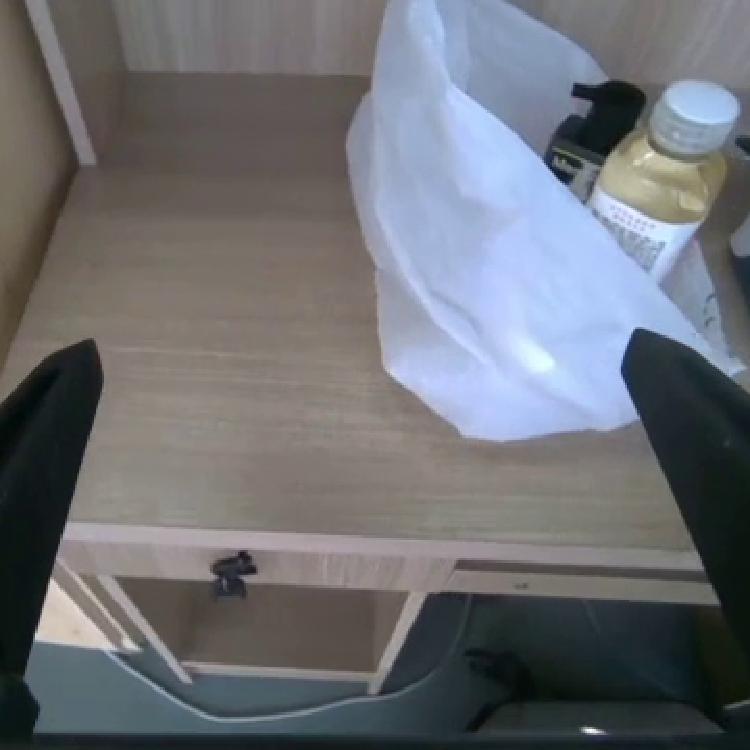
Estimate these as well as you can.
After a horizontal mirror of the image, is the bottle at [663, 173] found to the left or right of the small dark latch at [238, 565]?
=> Left
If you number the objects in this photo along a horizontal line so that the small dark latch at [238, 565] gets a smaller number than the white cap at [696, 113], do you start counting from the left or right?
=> Left
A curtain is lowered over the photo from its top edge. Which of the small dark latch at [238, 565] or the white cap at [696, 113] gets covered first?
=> The white cap
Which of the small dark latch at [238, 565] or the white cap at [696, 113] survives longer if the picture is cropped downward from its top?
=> The small dark latch
